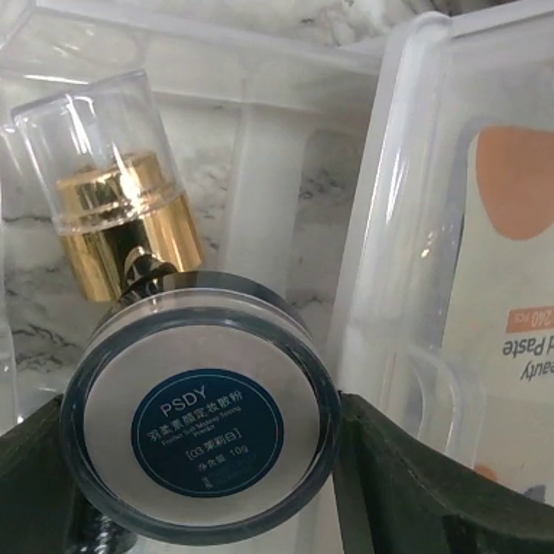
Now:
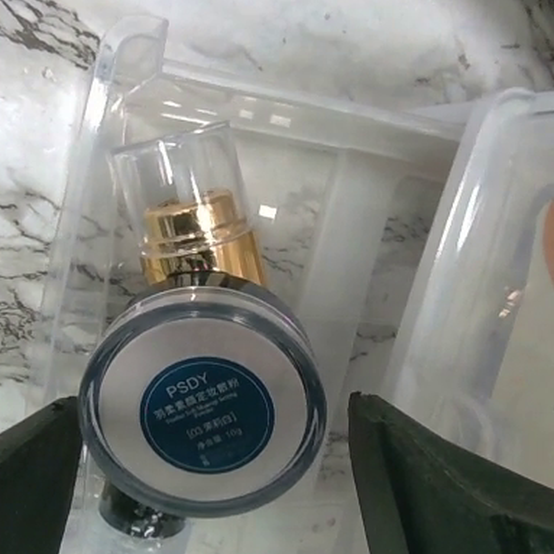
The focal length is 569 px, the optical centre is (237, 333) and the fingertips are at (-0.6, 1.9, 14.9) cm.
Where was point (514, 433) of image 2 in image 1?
[472, 378]
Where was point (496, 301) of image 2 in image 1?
[436, 244]
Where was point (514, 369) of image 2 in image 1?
[460, 315]
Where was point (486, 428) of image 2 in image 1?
[448, 380]
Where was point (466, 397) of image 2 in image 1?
[419, 350]
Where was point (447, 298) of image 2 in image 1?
[387, 248]
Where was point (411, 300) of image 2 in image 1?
[346, 255]
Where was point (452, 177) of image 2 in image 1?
[375, 116]
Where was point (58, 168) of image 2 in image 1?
out of view
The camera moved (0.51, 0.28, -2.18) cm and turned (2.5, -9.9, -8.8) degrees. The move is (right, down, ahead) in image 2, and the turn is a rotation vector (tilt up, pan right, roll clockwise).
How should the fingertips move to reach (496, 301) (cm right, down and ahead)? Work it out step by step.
In image 1: (436, 244)
Lens distortion: small
Corrected for the turn = (436, 244) rotated by (-2.5, 9.9, 8.8) degrees = (564, 305)
Disparity in x = 564 − 496 = 68 px
Pixels from centre = 564 − 237 = 327 px
Depth = (focal length × move right − pixels from centre × move ahead) ÷ disparity = (569 × 0.51 − 327 × (-2.18)) ÷ 68 = (290.19 − (-712.86)) ÷ 68 = 1003.05 ÷ 68 = 14.8 cm
Right of the camera = (x − centre x) × depth ÷ focal length = (496 − 237) × 14.8 ÷ 569 = 6.7 cm
Down from the camera = (y − centre y) × depth ÷ focal length = (301 − 333) × 14.8 ÷ 569 = -0.8 cm
From the fingertips = (right, down, depth) − fingertips = (6.7, -0.8, 14.8) − (-0.6, 1.9, 14.9) = (7.3, -2.7, -0.1) cm
Between the fingers? no
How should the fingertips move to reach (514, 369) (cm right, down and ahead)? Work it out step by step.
In image 1: (460, 315)
Lens distortion: small
Corrected for the turn = (460, 315) rotated by (-2.5, 9.9, 8.8) degrees = (581, 385)
Disparity in x = 581 − 514 = 67 px
Pixels from centre = 581 − 237 = 344 px
Depth = (focal length × move right − pixels from centre × move ahead) ÷ disparity = (569 × 0.51 − 344 × (-2.18)) ÷ 67 = (290.19 − (-749.92)) ÷ 67 = 1040.11 ÷ 67 = 15.5 cm
Right of the camera = (x − centre x) × depth ÷ focal length = (514 − 237) × 15.5 ÷ 569 = 7.5 cm
Down from the camera = (y − centre y) × depth ÷ focal length = (369 − 333) × 15.5 ÷ 569 = 1.0 cm
From the fingertips = (right, down, depth) − fingertips = (7.5, 1.0, 15.5) − (-0.6, 1.9, 14.9) = (8.1, -0.9, 0.6) cm
Between the fingers? no
